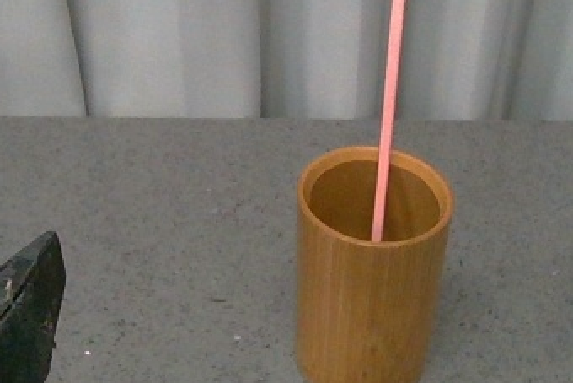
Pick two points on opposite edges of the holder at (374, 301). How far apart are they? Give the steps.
True size ≈ 7.5 cm
Edges: (297, 277), (439, 277)
Size in pixels = 439 - 297 = 142 px
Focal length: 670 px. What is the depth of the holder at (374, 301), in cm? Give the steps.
Depth = focal length * true size / size in pixels = 670 * 7.5 / 142 = 35.4 cm
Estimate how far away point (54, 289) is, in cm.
9.6
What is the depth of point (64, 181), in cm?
57.3
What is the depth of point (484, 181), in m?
0.572
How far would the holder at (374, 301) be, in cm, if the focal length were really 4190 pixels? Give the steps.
Depth = focal length * true size / size in pixels = 4190 * 7.5 / 142 = 221.3 cm
